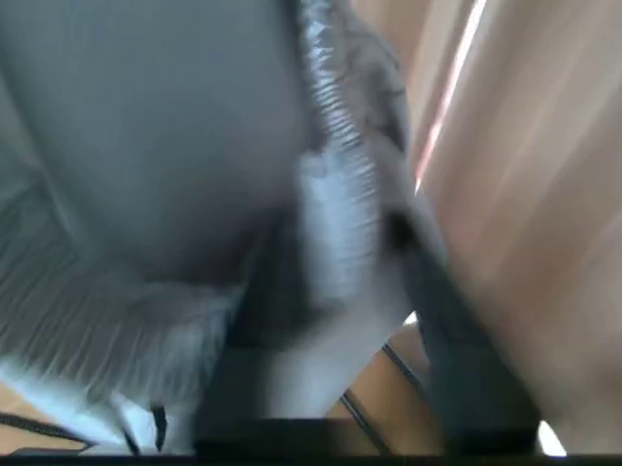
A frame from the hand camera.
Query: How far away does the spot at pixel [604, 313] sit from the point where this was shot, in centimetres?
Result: About 61cm.
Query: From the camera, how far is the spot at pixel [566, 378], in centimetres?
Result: It's about 76cm away.
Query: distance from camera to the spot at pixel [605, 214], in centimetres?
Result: Its depth is about 52cm.
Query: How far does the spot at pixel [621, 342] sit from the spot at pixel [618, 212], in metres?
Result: They're about 0.24m apart.
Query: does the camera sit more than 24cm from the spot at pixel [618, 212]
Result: yep
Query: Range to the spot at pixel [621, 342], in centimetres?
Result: I'd say 62cm.
